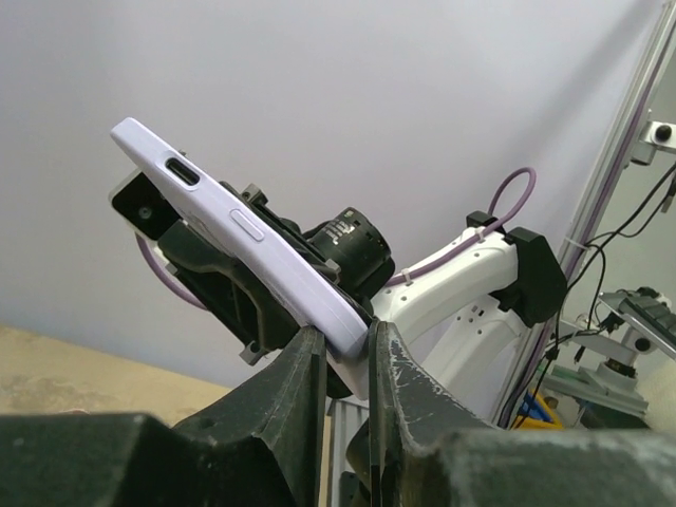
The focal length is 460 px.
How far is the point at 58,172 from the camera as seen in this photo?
75.2cm

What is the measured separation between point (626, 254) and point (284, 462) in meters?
2.76

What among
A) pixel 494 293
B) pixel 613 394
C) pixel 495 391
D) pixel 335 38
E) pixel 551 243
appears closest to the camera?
pixel 494 293

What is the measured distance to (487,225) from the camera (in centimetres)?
49.1

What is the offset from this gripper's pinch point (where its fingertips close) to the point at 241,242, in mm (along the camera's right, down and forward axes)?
(-36, -30, 5)

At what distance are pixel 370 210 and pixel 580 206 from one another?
1.158ft

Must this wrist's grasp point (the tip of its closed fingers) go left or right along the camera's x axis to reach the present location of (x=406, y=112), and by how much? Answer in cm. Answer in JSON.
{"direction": "right", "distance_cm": 10.5}

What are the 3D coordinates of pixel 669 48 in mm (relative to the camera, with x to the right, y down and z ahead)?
(514, -320, 661)

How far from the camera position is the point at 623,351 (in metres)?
0.76

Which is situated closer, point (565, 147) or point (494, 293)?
point (494, 293)

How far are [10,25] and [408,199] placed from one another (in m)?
0.65

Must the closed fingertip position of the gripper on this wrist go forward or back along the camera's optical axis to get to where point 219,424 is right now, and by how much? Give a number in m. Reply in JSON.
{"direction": "back", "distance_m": 0.076}

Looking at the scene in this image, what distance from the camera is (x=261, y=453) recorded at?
0.05m

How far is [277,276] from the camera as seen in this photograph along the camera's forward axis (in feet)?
0.48

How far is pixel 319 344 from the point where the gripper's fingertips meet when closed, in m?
0.03

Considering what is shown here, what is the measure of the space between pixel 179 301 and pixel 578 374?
1109mm

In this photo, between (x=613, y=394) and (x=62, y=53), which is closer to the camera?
(x=62, y=53)

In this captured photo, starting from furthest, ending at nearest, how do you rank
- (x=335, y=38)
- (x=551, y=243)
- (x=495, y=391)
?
(x=495, y=391) → (x=551, y=243) → (x=335, y=38)

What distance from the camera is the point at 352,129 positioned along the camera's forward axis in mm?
723

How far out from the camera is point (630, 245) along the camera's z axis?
7.611 ft

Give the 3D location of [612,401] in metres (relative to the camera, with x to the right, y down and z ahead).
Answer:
(0.785, 0.425, 1.227)

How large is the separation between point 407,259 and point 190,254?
1.765ft

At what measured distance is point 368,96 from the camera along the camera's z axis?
71.1 cm

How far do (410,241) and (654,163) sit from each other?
487 mm

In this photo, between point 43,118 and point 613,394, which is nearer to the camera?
point 43,118

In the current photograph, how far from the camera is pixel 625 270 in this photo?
235.4 centimetres

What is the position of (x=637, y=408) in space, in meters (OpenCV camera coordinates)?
(0.864, 0.446, 1.229)
